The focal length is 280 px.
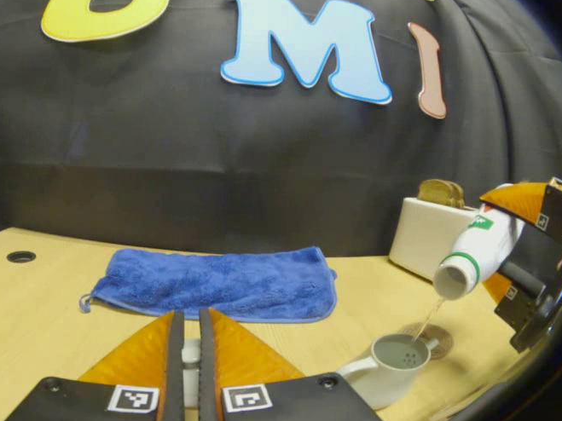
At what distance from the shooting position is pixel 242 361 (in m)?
0.089

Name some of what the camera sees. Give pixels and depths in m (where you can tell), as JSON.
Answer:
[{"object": "white toaster", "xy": [428, 233]}, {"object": "blue towel", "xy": [221, 285], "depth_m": 0.396}, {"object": "teapot lid", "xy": [192, 370]}]

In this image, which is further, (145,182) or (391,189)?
(391,189)

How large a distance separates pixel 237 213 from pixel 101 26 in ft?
1.843

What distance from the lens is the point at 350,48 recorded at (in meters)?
0.559

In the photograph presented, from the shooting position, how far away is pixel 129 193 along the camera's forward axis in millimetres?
517

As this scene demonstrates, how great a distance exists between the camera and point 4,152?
1.221ft

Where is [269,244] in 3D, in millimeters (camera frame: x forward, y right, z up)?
(641, -24, -88)

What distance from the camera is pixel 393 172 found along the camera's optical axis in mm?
682

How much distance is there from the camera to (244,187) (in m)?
0.582

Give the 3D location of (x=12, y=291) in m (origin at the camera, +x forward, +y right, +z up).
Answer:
(0.240, -0.370, -0.153)

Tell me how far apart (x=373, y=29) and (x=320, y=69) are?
0.267m

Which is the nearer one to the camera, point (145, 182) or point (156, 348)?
point (156, 348)

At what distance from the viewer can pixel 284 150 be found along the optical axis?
582mm

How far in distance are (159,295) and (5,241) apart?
0.442m

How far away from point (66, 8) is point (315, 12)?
1.972 feet

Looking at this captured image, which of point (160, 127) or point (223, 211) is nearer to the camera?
point (160, 127)

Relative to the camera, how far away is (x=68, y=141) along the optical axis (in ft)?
1.424
